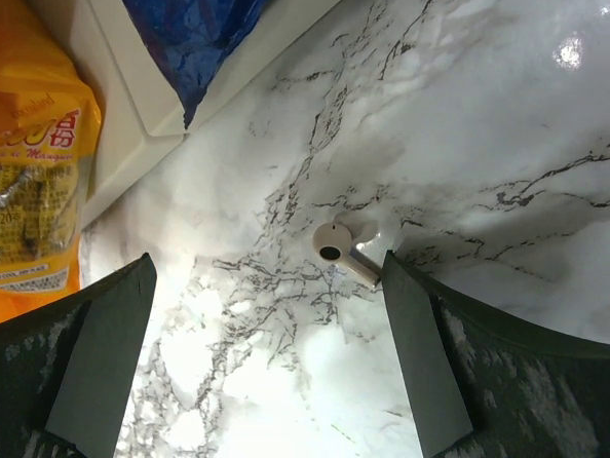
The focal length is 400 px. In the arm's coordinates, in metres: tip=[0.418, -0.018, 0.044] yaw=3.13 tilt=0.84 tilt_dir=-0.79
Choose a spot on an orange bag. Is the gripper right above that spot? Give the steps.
Orange bag: at (27, 119)
Spot straight below the gripper: (314, 241)
Gap right in the picture ≈ -0.122 m
Gap up in the picture ≈ 0.050 m
Picture right, in the arm's axes = (cos(yaw), sin(yaw)) = (cos(3.13), sin(3.13)) = (-1.000, 0.012)
Picture up, in the arm's axes = (-sin(yaw), cos(yaw)) = (-0.012, -1.000)
Move = gap right × picture right + gap up × picture up = -0.122 × (-1.000, 0.012) + 0.050 × (-0.012, -1.000) = (0.121, -0.051) m
Target = tip + move = (0.418, -0.018) + (0.121, -0.051) = (0.539, -0.069) m
Length of the move = √(0.121² + (-0.051)²) = 0.131 m
Lined up (within 0.02 m)? 0.131 ≥ 0.02, so no
